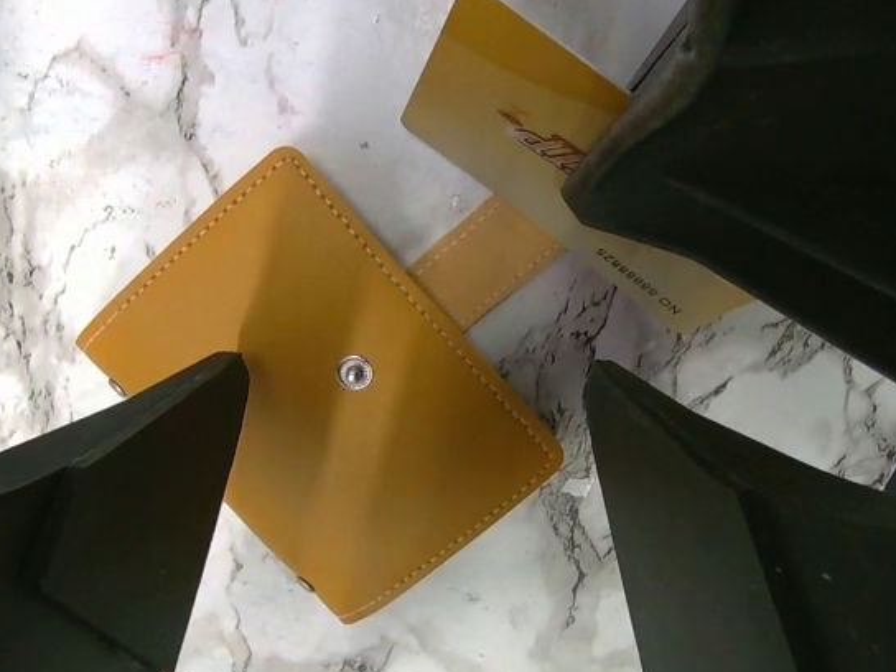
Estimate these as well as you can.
(1) Within the camera frame, is the yellowish-gold credit card situated up or down from the wallet?
Solution: up
(2) Sideways direction to move the gripper toward the yellowish-gold credit card?
Solution: right
